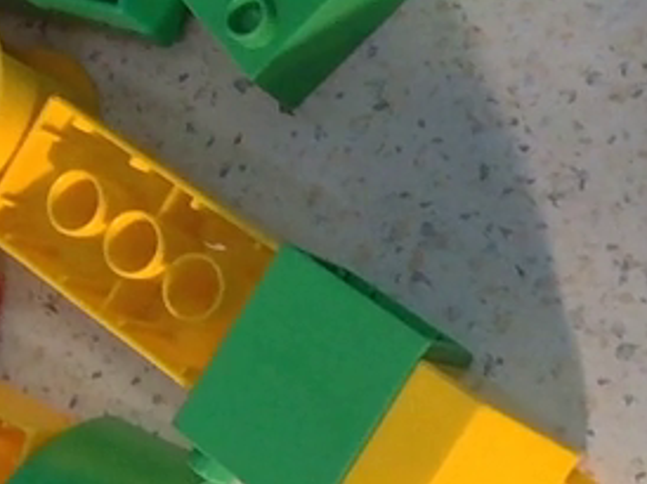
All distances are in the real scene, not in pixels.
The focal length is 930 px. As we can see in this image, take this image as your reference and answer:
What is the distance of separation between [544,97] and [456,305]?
0.044m

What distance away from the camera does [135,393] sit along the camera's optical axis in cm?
20.3

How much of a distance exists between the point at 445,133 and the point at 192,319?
0.201ft

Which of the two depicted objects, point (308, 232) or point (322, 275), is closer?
point (322, 275)

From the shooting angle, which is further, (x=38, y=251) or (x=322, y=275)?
(x=38, y=251)

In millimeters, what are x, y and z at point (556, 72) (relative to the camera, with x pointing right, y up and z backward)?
(45, 33, -180)

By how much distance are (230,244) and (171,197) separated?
0.61 inches

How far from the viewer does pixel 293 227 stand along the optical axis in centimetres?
19.6

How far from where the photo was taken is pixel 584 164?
0.573 ft

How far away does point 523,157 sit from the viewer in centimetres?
18.0

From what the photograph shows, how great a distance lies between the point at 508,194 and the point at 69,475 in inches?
3.93

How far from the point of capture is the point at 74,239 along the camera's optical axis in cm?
19.4

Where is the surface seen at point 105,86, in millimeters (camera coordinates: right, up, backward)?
(-48, 34, -220)

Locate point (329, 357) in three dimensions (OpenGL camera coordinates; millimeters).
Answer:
(1, -19, -154)

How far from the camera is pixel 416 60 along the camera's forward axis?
0.192 meters

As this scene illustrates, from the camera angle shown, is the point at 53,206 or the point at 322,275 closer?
the point at 322,275

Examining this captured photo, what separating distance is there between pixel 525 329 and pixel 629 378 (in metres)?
0.022

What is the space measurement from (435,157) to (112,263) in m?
0.066

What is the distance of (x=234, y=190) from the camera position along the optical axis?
0.665ft

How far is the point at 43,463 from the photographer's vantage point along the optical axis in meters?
0.181

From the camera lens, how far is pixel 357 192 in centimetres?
19.2
